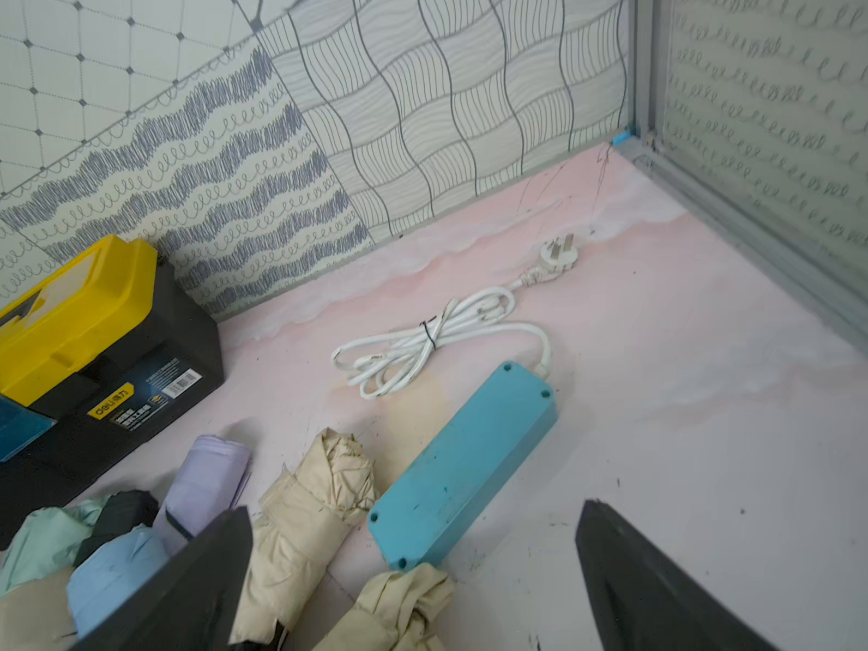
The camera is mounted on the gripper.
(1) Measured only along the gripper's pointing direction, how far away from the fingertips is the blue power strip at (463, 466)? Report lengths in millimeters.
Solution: Roughly 125 mm
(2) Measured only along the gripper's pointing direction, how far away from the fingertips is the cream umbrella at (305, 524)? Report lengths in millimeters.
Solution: Roughly 107 mm
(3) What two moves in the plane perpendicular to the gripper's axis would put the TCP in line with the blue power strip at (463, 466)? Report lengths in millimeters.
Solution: 36 mm right, 116 mm down
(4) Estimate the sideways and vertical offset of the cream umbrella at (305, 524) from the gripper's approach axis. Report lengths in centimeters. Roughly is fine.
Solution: 8 cm left, 15 cm down
